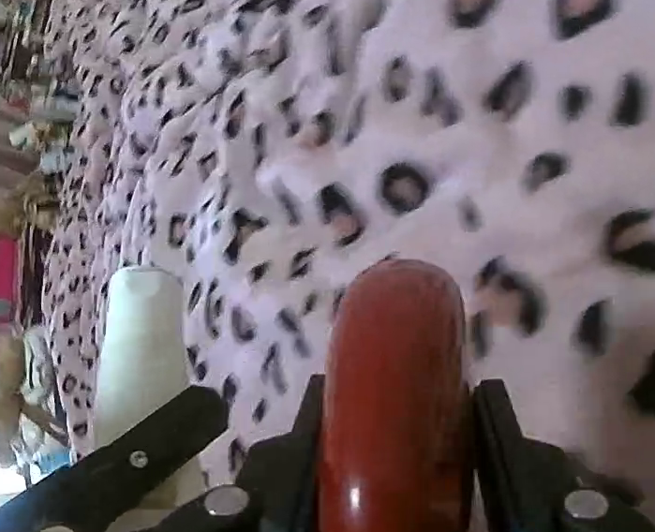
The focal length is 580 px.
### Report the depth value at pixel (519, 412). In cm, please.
Depth: 18.6 cm.

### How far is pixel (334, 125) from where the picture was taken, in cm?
I'd estimate 31.3 cm.

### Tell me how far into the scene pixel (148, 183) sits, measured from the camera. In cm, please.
Looks like 53.5 cm.

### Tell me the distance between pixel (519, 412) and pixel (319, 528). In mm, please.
It comes to 120 mm.

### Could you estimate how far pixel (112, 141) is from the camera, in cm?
It's about 89.4 cm away.

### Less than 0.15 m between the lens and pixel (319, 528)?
Yes

